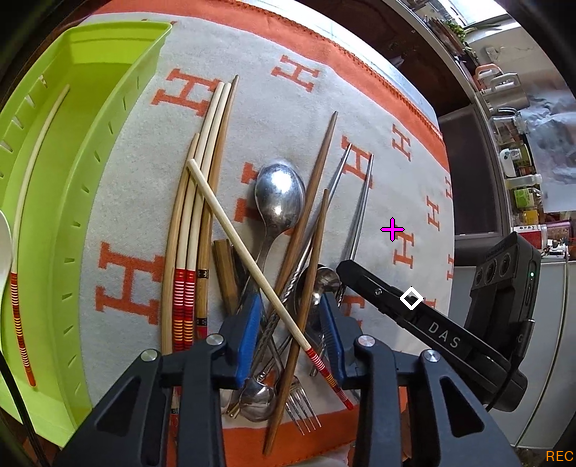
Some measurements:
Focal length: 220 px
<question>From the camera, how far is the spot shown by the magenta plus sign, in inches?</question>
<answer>about 8.9 inches</answer>
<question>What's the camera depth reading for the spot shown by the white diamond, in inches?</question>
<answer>about 4.5 inches</answer>
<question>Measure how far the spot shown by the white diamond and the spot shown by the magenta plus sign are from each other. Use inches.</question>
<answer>about 5.1 inches</answer>
